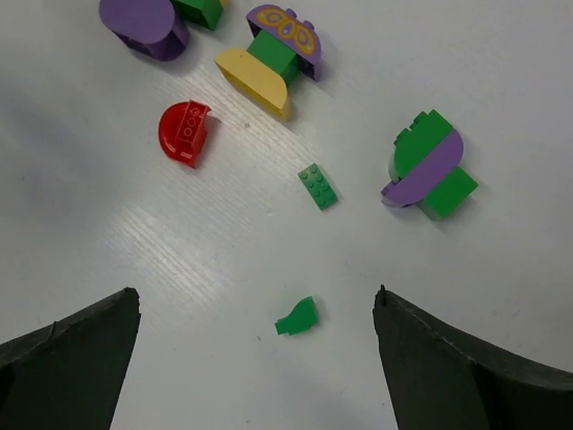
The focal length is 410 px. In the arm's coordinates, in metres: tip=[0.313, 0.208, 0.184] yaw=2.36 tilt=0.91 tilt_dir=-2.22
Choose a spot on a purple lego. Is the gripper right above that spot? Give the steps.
Purple lego: at (148, 25)
Going straight down, the gripper lands at: (301, 276)
Error right in the image ≈ -0.112 m
Error up in the image ≈ 0.188 m
Image right, in the arm's axes = (cos(yaw), sin(yaw)) = (cos(2.36), sin(2.36)) = (-0.710, 0.704)
Image up, in the arm's axes = (-sin(yaw), cos(yaw)) = (-0.704, -0.710)
Move = error right × image right + error up × image up = -0.112 × (-0.710, 0.704) + 0.188 × (-0.704, -0.710) = (-0.053, -0.212) m
New position = tip + move = (0.313, 0.208) + (-0.053, -0.212) = (0.260, -0.004) m
Distance to move = √((-0.053)² + (-0.212)²) = 0.219 m
Lined up (within 0.02 m)? 0.219 ≥ 0.02, so no
